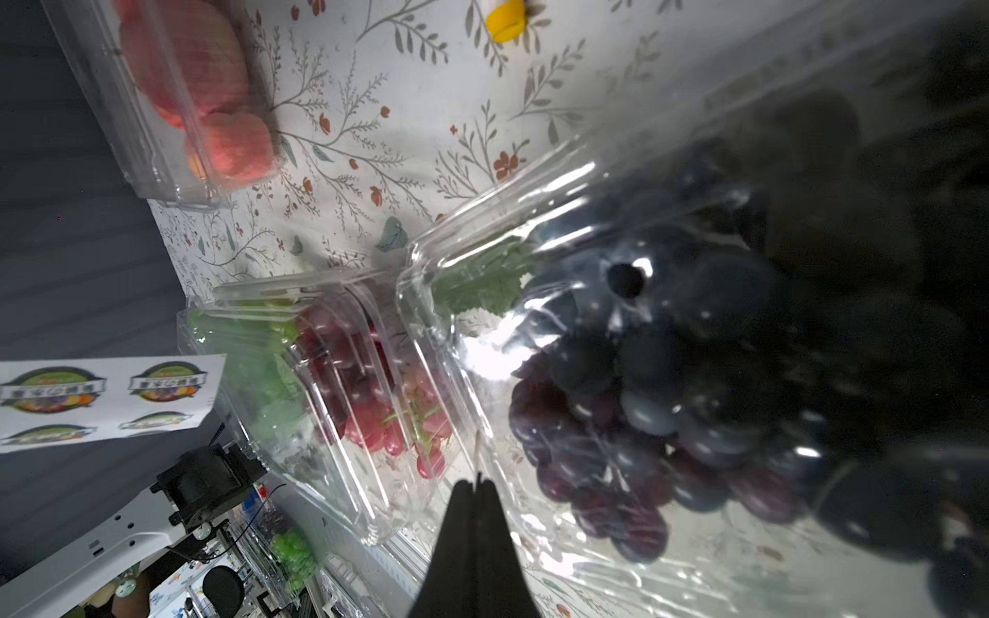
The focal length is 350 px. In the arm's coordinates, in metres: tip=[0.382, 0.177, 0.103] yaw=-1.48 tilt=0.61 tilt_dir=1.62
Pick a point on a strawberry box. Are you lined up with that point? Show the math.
Strawberry box: at (188, 97)
Going straight down, the gripper lands at: (593, 348)
Error right in the image ≈ -0.247 m
Error up in the image ≈ 0.103 m
Image right, in the arm's axes = (cos(yaw), sin(yaw)) = (cos(-1.48), sin(-1.48)) = (0.091, -0.996)
Image up, in the arm's axes = (-sin(yaw), cos(yaw)) = (0.996, 0.091)
Move = error right × image right + error up × image up = -0.247 × (0.091, -0.996) + 0.103 × (0.996, 0.091) = (0.080, 0.255) m
Target = tip + move = (0.382, 0.177) + (0.080, 0.255) = (0.462, 0.432) m
Distance to move = √(0.080² + 0.255²) = 0.267 m
Lined up (within 0.02 m)? 0.267 ≥ 0.02, so no
